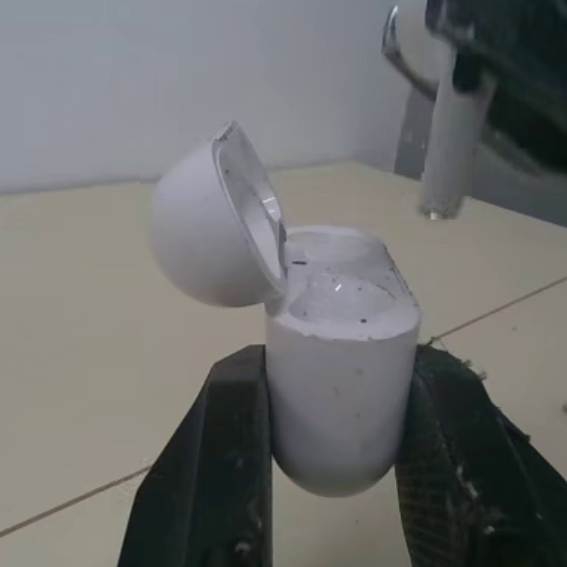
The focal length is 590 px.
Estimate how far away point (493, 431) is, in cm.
6.7
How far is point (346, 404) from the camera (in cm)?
7.5
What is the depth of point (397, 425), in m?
0.08
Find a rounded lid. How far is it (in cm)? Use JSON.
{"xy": [217, 232], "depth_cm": 6.6}
